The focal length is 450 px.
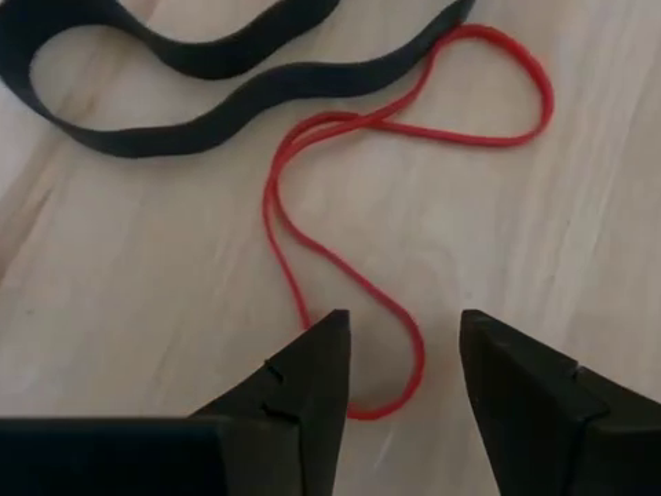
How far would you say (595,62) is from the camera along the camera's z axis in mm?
128

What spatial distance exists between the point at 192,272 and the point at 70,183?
41 mm

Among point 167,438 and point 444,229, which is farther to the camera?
point 444,229

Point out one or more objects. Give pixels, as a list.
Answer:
- red rubber band (391, 350)
- black band (193, 55)

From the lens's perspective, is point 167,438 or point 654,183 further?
point 654,183

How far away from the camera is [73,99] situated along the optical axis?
0.127m

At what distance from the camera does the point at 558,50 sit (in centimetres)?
12.8

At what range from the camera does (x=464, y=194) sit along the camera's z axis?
0.121 metres

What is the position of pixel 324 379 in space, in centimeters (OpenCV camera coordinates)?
(-0.1, 2.1, 7.1)

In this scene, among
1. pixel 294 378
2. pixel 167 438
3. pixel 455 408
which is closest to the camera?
pixel 167 438

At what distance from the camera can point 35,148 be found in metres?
0.124

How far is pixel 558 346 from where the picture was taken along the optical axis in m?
0.113

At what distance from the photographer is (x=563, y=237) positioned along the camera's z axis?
118mm

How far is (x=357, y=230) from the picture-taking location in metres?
0.119

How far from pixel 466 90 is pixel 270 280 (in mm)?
77

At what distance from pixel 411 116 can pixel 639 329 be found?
0.085 meters

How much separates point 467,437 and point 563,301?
44 mm

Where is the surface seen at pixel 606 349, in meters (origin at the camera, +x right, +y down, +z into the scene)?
(0.073, 0.027, 0.113)
